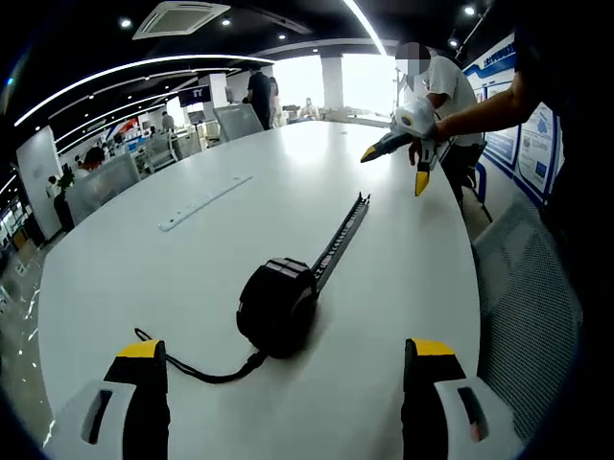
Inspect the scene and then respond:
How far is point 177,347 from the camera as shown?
185 millimetres

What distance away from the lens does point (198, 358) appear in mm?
177

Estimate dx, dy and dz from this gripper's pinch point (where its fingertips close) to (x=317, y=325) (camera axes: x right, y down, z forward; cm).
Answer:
(1.9, 3.2, 9.4)

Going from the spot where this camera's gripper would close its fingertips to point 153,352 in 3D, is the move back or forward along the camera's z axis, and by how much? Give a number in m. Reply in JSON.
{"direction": "back", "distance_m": 0.043}

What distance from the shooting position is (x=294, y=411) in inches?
5.42

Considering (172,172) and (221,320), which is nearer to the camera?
(221,320)

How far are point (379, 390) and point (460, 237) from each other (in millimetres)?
332

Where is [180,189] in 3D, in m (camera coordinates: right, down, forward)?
(-0.360, -0.166, 0.549)

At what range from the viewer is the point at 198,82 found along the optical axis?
4438mm

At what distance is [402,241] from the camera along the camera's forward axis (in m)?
0.31

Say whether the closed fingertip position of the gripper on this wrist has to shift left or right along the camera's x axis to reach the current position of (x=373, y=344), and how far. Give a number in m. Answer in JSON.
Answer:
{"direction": "right", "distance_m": 0.078}

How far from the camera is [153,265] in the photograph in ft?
0.95

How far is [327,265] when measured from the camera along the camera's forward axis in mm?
267

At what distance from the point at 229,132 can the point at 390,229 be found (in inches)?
52.15

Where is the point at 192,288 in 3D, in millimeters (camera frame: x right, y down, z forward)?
(-145, 65, 254)

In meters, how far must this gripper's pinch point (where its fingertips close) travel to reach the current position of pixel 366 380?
0.11

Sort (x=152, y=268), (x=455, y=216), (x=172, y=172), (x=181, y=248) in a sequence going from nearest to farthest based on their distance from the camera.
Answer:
(x=152, y=268) → (x=181, y=248) → (x=455, y=216) → (x=172, y=172)

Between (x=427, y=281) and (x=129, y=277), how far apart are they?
48.0 cm

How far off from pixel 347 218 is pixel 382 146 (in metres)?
0.20

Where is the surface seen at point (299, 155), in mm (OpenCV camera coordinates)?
(12, -319, 701)

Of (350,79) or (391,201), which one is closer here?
(391,201)

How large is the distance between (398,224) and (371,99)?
5186mm

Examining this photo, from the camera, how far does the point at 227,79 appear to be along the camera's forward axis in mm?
4992

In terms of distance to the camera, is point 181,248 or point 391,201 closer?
point 181,248

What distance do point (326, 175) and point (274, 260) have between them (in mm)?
418

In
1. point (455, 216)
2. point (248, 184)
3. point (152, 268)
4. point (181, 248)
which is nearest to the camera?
point (152, 268)

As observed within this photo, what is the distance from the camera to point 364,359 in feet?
0.57
